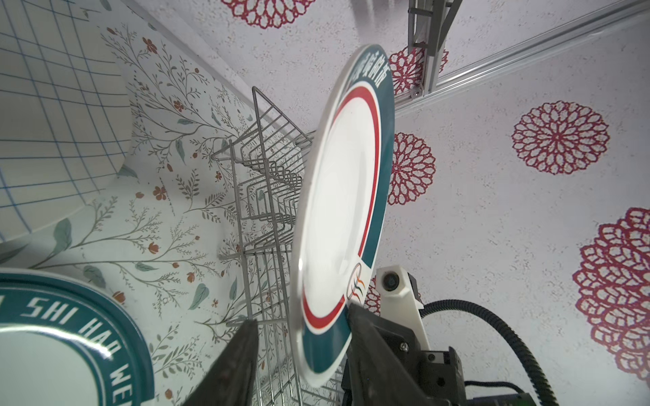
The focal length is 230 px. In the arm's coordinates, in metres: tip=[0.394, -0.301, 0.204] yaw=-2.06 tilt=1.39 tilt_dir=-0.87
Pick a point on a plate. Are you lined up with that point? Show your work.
Plate: pixel (344, 192)
Spot straight below the gripper: (75, 356)
Offset right in the image ~ 0.019 m
Offset up in the image ~ 0.080 m
Image right, in the arm's axes = (cos(yaw), sin(yaw)) = (cos(-2.06), sin(-2.06)) = (-0.470, -0.883)
Image up, in the arm's axes = (-sin(yaw), cos(yaw)) = (0.883, -0.470)
Move = offset right * image right + offset up * image up = 0.019 * (-0.470, -0.883) + 0.080 * (0.883, -0.470) = (0.062, -0.054) m
Goal = tip + move = (0.394, -0.301) + (0.062, -0.054) = (0.456, -0.355) m
Distance to move = sqrt(0.062**2 + (-0.054)**2) = 0.082 m
Lined up (within 0.02 m)? 0.082 >= 0.02, so no
